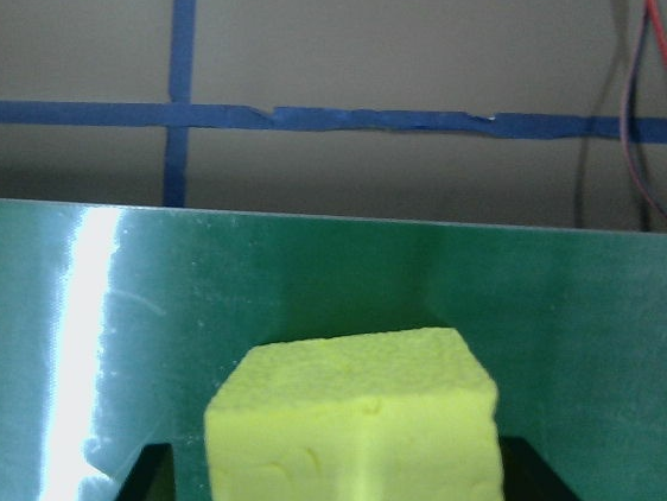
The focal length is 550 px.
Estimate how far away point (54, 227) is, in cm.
17.1
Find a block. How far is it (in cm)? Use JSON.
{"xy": [353, 435], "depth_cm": 12.4}
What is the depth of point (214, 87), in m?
0.234
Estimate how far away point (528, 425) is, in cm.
15.8
